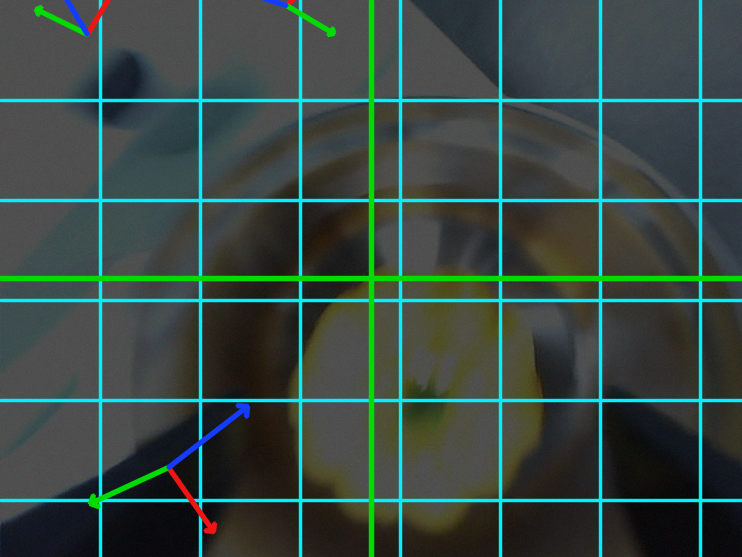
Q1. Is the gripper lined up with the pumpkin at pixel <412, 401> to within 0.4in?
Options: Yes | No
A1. No

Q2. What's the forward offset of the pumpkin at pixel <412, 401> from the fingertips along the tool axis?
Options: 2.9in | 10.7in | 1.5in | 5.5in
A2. 1.5in

